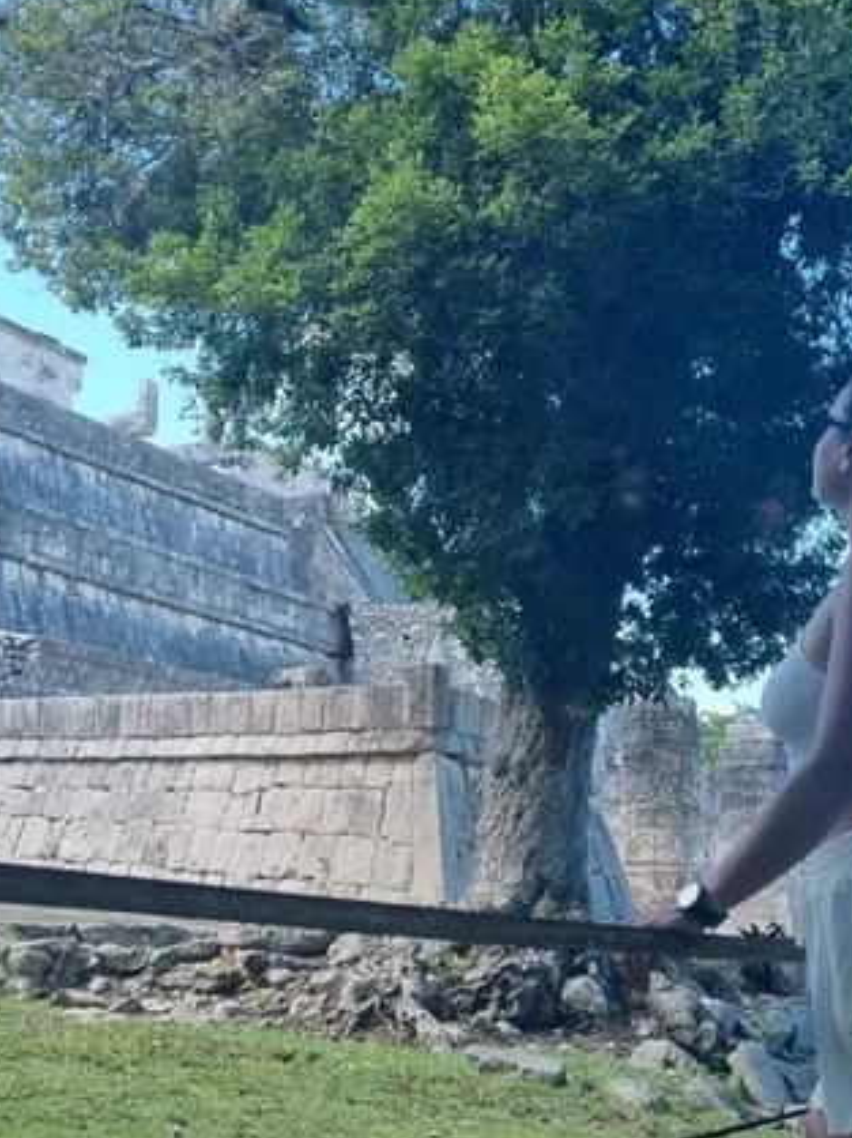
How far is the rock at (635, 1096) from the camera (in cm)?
811.7
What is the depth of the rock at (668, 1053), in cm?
903.1
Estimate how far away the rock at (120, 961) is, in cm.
1064.8
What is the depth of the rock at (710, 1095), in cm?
848.4
